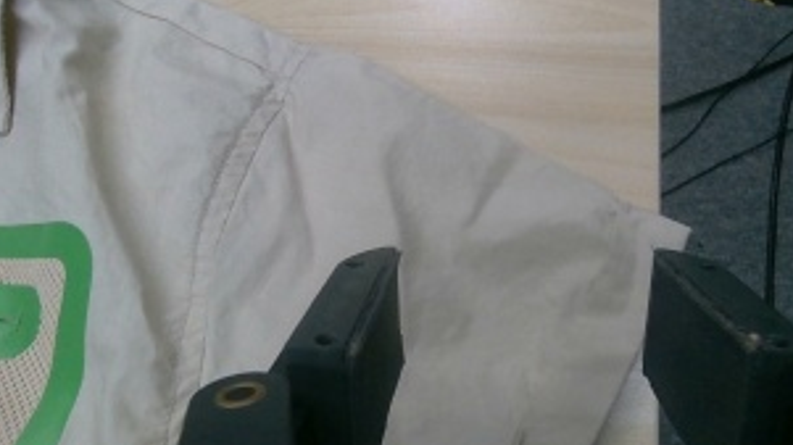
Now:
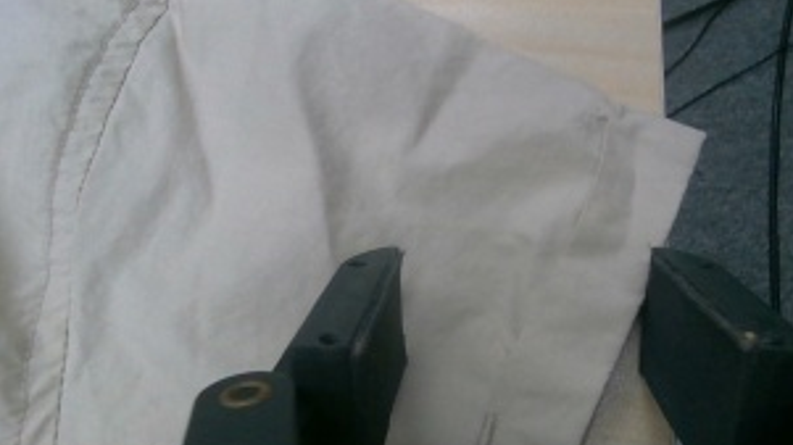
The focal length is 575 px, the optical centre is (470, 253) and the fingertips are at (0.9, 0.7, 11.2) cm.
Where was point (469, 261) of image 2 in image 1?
[508, 314]
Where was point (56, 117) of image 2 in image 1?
[203, 187]
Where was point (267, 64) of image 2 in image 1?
[359, 154]
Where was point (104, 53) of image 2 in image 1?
[238, 140]
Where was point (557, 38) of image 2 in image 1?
[579, 146]
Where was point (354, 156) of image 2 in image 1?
[424, 230]
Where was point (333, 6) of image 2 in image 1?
[413, 116]
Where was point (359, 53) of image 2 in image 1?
[432, 153]
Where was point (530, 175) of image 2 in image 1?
[555, 249]
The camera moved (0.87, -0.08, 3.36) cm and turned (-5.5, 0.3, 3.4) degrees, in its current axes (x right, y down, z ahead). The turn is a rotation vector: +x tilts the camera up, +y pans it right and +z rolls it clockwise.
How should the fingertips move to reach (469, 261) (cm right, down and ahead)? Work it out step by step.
In image 1: (508, 314)
Lens distortion: small
Corrected for the turn = (508, 314) rotated by (5.5, -0.3, -3.4) degrees = (507, 256)
Parallax in x = 507 - 469 = 38 px
Pixels from centre = 507 - 470 = 37 px
Depth = (focal length * move right - pixels from centre * move ahead) / parallax = (575 * 0.87 - 37 * 3.36) / 38 = (500.25 - 124.32) / 38 = 375.93 / 38 = 9.9 cm
Right of the camera = (x - centre x) * depth / focal length = (469 - 470) * 9.9 / 575 = 0.0 cm
Down from the camera = (y - centre y) * depth / focal length = (261 - 253) * 9.9 / 575 = 0.1 cm
Offset = (right, down, depth) - fingertips = (0.0, 0.1, 9.9) - (0.9, 0.7, 11.2) = (-0.9, -0.6, -1.3) cm
Would closing now pinch that exact spot? yes
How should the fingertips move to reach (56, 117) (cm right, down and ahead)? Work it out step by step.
In image 1: (203, 187)
Lens distortion: small
Corrected for the turn = (203, 187) rotated by (5.5, -0.3, -3.4) degrees = (190, 147)
Parallax in x = 190 - 56 = 134 px
Pixels from centre = 190 - 470 = -280 px
Depth = (focal length * move right - pixels from centre * move ahead) / parallax = (575 * 0.87 - (-280) * 3.36) / 134 = (500.25 - (-940.8)) / 134 = 1441.05 / 134 = 10.8 cm
Right of the camera = (x - centre x) * depth / focal length = (56 - 470) * 10.8 / 575 = -7.8 cm
Down from the camera = (y - centre y) * depth / focal length = (117 - 253) * 10.8 / 575 = -2.6 cm
Offset = (right, down, depth) - fingertips = (-7.8, -2.6, 10.8) - (0.9, 0.7, 11.2) = (-8.7, -3.3, -0.4) cm
Would closing now pinch that exact spot? no
